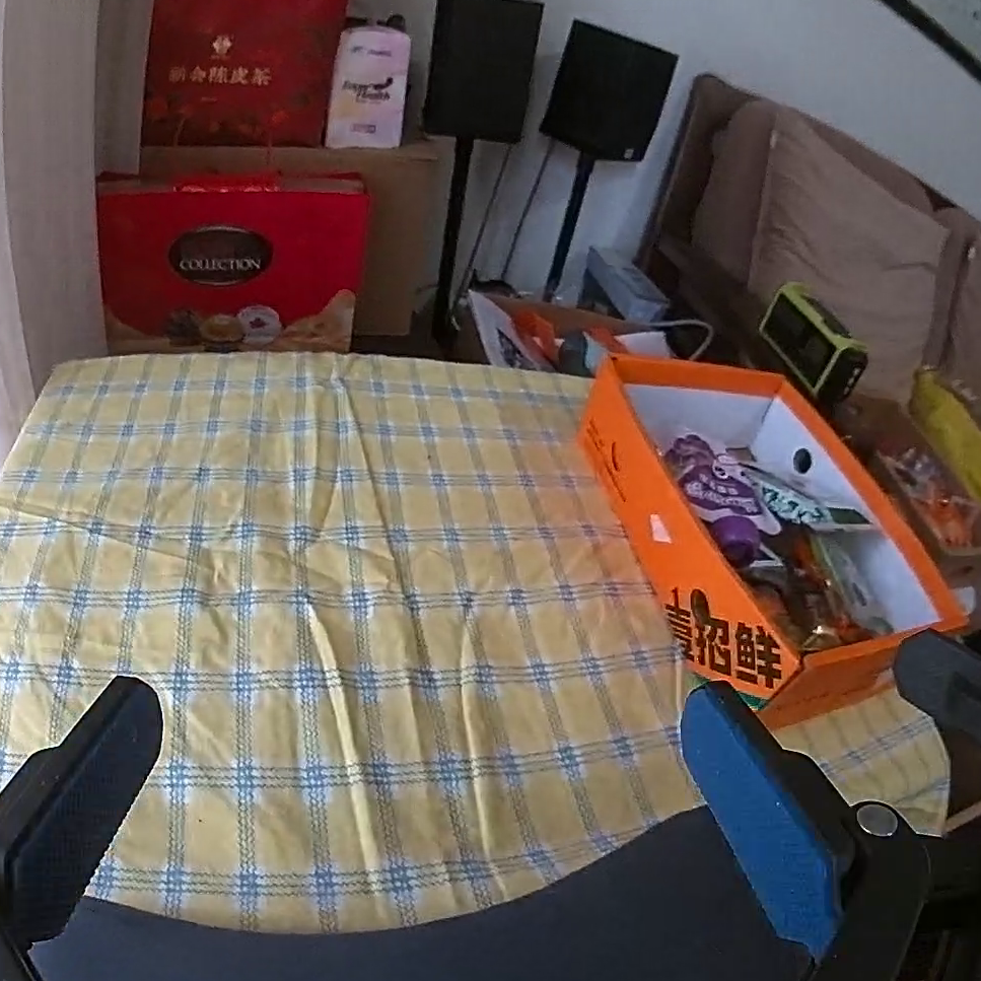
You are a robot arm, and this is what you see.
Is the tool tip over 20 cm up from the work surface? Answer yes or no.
no

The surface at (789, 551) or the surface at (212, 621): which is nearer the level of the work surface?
the surface at (212, 621)

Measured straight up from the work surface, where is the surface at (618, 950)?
3.7 cm

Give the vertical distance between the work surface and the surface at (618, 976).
3.6 cm

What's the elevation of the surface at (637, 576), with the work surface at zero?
0.0 cm

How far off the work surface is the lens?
25.3 cm

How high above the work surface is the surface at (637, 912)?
3.8 cm

